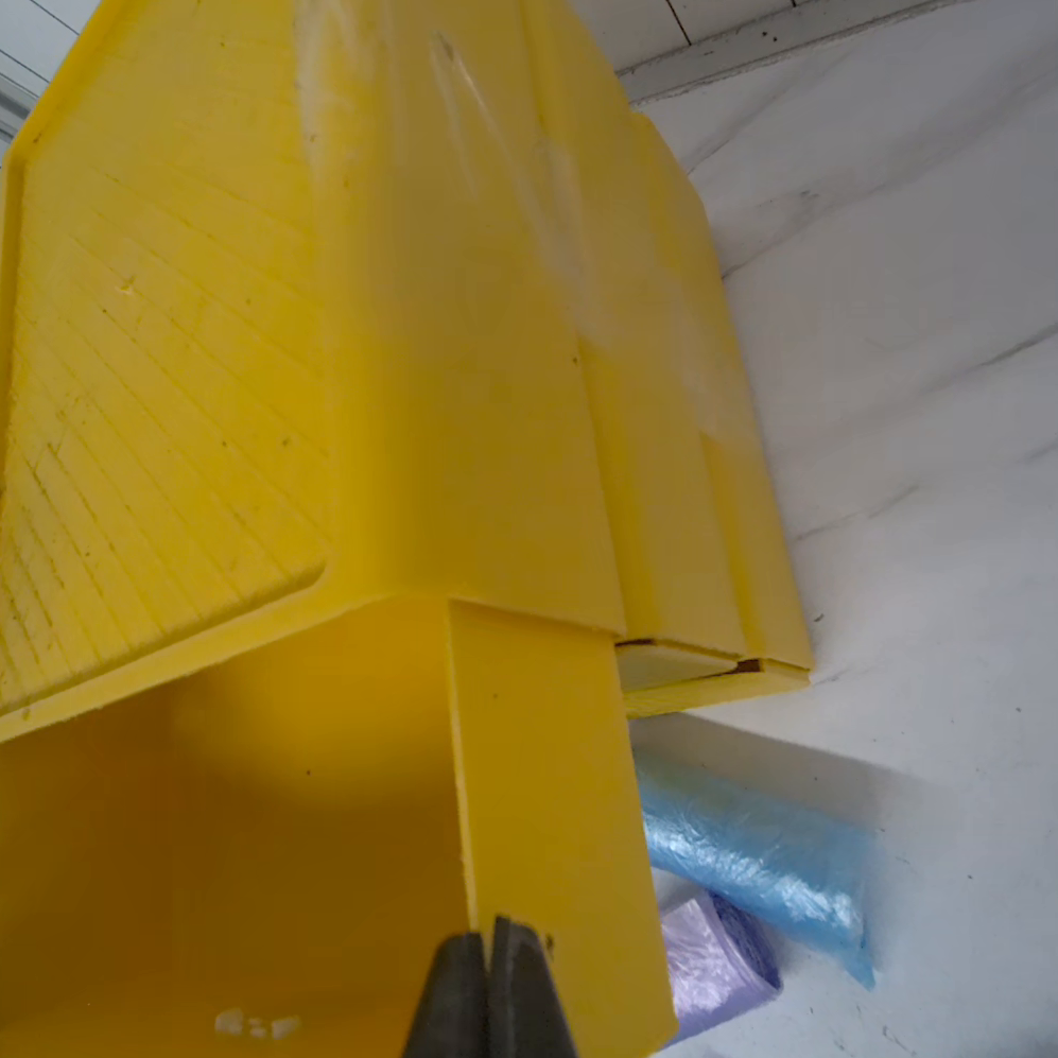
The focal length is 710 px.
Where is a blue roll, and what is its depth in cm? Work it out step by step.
Pixel: (748, 845)
Edges: (734, 904), (791, 803)
Span in pixels = sqrt((791 - 734)^2 + (904 - 803)^2) = 116 px
Real span: about 3.8 cm
Distance from the camera = focal length * real span / span in pixels = 710 * 3.8 / 116 = 23.3 cm
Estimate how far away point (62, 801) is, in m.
0.228
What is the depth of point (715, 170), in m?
0.330
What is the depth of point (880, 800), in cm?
25.1
